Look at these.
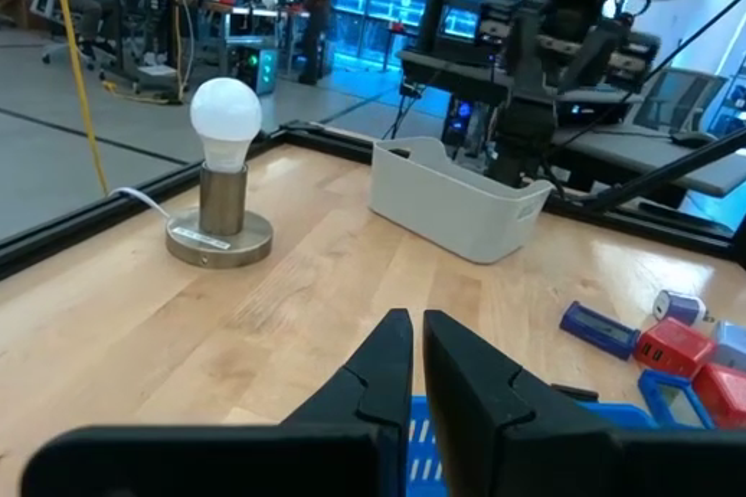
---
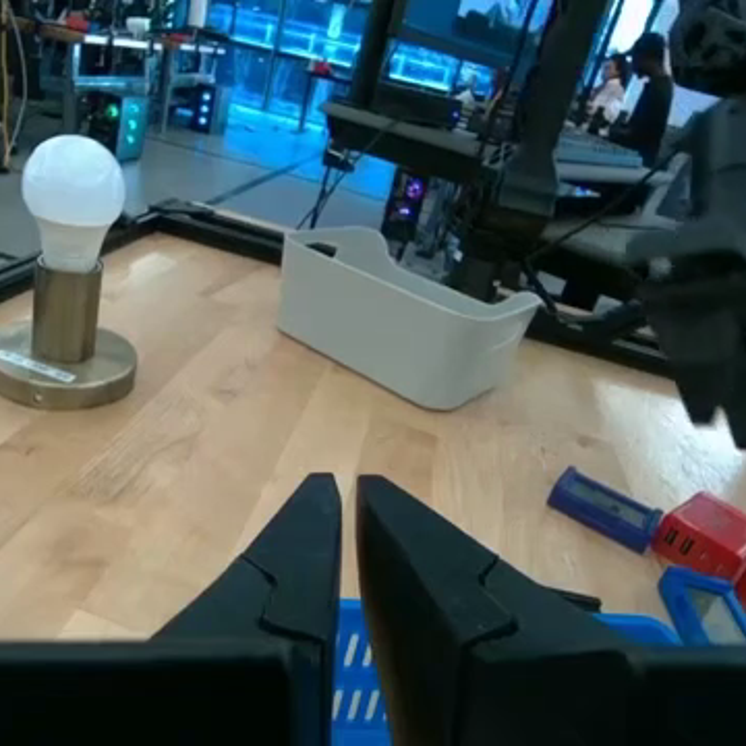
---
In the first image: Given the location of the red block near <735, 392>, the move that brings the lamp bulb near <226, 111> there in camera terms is 39 cm to the right, 22 cm down and 4 cm back.
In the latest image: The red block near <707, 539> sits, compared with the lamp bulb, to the right in the photo.
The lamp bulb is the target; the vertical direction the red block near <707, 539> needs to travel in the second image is up.
